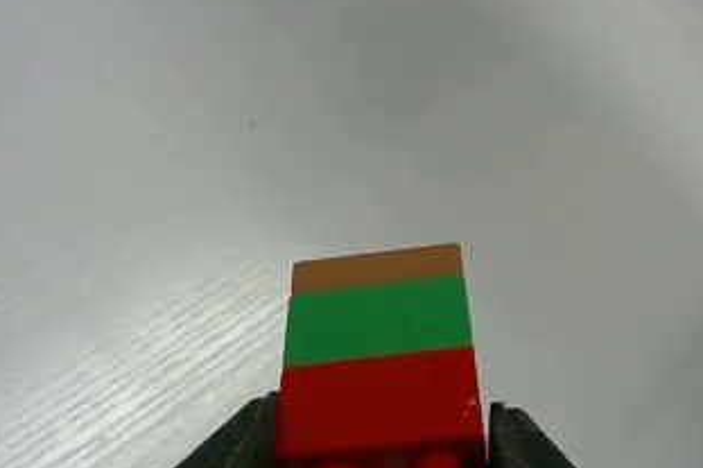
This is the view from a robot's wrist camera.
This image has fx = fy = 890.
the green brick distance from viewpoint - 6.0 in
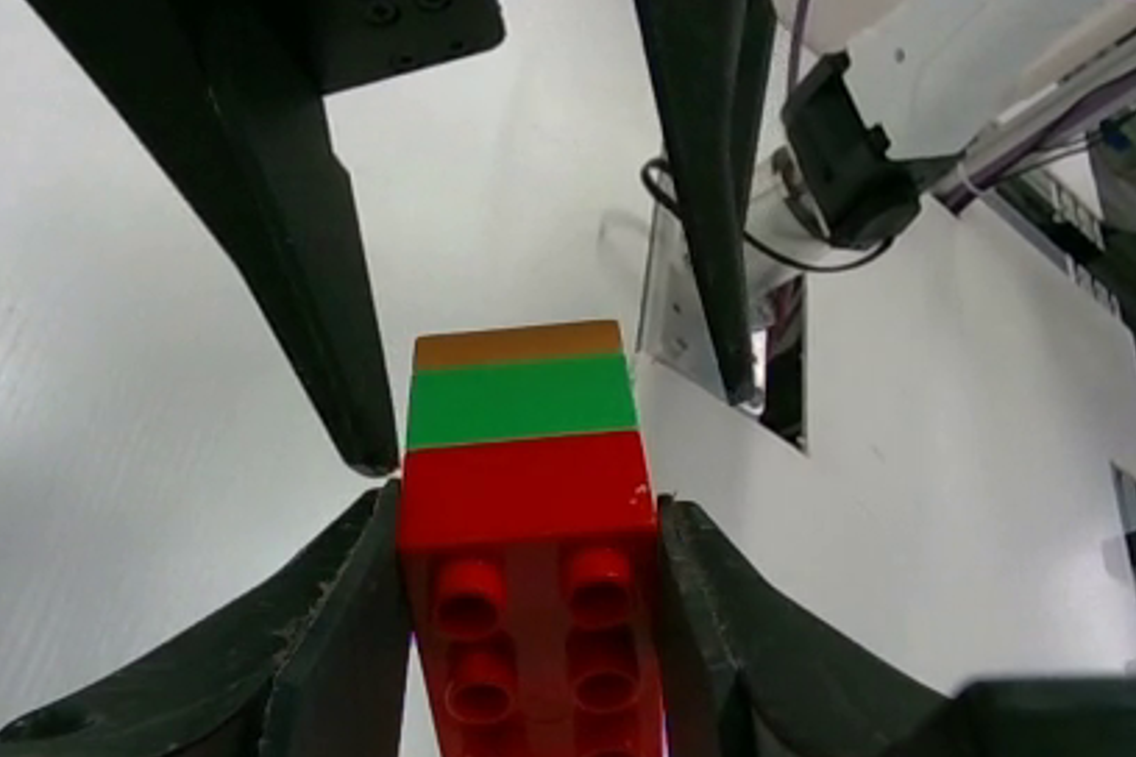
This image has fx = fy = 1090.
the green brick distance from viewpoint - 6.0 in
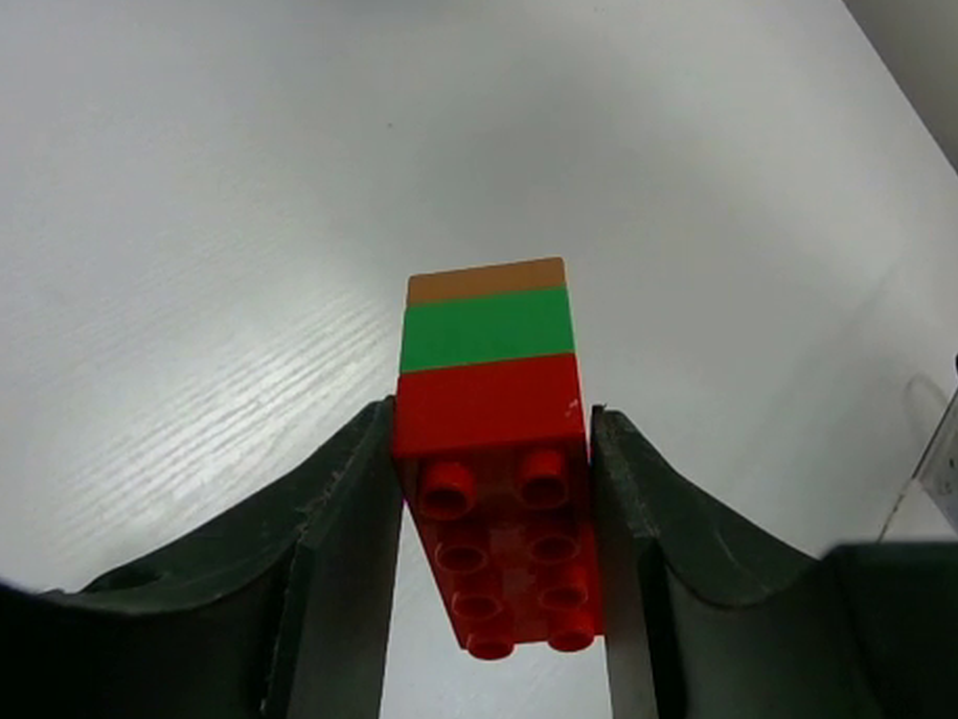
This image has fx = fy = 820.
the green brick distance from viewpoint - 6.0 in
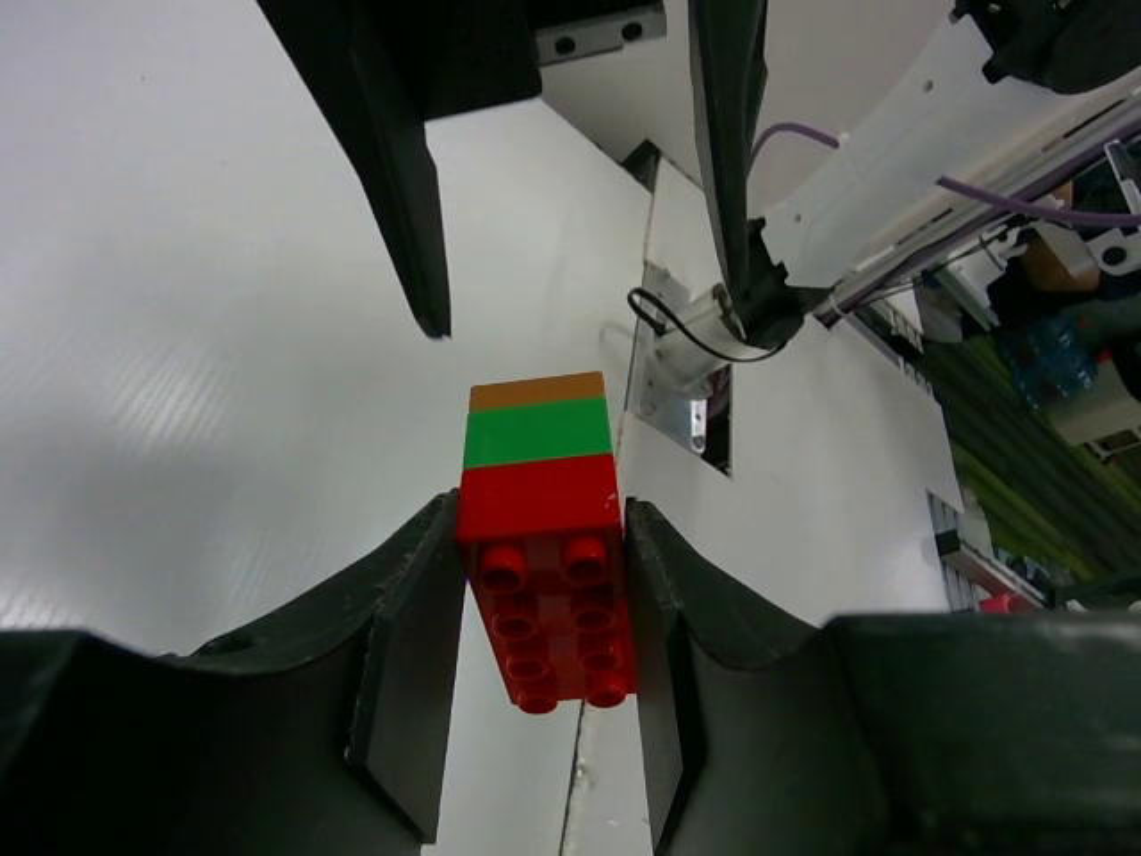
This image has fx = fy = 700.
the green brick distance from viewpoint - 6.0 in
